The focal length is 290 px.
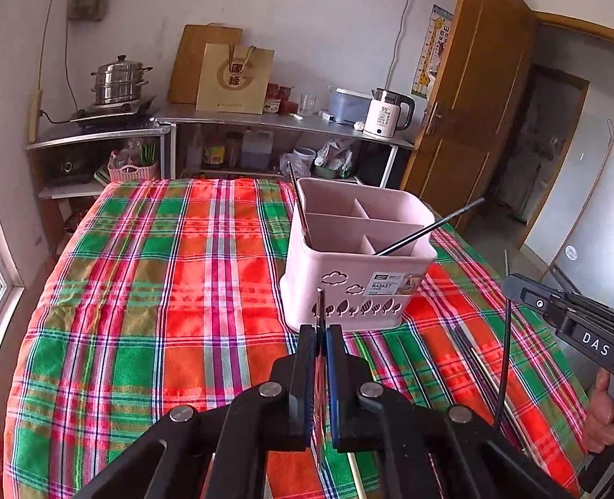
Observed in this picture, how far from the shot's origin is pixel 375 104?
1160mm

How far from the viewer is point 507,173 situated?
2.821m

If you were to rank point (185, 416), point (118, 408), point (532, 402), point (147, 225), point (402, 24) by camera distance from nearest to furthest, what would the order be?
point (185, 416) < point (118, 408) < point (532, 402) < point (147, 225) < point (402, 24)

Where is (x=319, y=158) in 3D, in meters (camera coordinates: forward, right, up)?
(1.533, 0.063, 0.504)

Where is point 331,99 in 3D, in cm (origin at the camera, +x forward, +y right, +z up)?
(138.5, 12.3, 80.7)

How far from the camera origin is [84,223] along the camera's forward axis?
371 mm

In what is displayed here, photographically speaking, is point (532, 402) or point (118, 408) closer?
point (118, 408)

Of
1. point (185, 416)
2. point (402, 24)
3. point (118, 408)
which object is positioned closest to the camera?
point (185, 416)

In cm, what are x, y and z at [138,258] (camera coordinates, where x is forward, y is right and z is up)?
(34.0, -23.0, -1.0)

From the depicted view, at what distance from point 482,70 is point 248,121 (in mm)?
1250

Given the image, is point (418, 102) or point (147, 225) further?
point (418, 102)

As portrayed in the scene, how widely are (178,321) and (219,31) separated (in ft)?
4.757

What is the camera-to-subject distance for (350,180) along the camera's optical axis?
162.4 cm

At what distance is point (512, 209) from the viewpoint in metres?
3.137

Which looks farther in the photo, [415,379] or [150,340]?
[415,379]

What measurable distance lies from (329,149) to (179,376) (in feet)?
4.663

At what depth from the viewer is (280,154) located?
153.9cm

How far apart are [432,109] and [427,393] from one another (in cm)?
134.5

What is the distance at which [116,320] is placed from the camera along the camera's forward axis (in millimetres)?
255

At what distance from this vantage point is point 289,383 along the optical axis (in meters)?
0.084

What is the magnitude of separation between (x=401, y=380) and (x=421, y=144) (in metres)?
1.315

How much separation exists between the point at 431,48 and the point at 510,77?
53.4cm

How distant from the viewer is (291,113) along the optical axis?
1.326m
